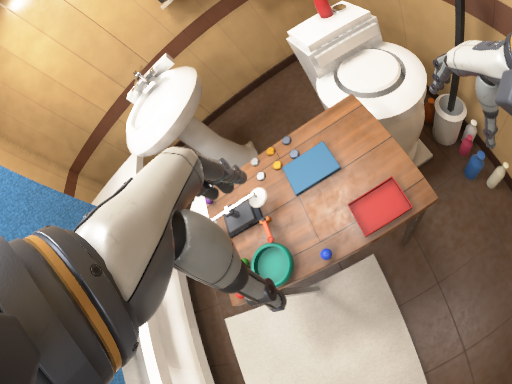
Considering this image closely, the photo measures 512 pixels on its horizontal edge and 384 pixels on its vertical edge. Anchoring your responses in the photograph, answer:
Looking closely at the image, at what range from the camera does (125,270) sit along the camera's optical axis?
2.51 inches

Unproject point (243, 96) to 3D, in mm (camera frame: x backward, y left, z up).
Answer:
(-2188, 125, 954)

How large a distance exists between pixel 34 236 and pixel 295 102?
1960 mm

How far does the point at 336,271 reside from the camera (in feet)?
3.983

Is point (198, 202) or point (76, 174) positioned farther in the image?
point (76, 174)

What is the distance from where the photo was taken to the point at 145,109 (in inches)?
48.41

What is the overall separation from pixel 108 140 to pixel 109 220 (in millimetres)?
2535

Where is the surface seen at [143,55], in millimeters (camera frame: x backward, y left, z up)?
(-1530, 927, 1124)

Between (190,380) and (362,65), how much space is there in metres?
2.054

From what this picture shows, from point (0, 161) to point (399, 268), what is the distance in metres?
3.377

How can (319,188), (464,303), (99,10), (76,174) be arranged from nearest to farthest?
(319,188) → (464,303) → (99,10) → (76,174)

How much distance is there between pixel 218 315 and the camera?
4.941 ft

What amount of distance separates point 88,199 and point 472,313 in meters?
3.427

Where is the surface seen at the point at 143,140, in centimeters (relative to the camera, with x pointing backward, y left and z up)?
(-106.7, 57.1, 26.2)

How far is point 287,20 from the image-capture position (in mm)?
1644

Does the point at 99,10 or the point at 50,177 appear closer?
the point at 99,10

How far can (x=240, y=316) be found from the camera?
139.5 centimetres

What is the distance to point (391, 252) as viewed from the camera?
108.4 centimetres

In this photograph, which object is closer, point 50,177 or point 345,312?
point 345,312

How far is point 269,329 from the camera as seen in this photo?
126.2 centimetres

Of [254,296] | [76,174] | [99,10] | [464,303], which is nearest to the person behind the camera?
[254,296]

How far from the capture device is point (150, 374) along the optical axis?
2.950ft

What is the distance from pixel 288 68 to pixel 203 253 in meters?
2.298
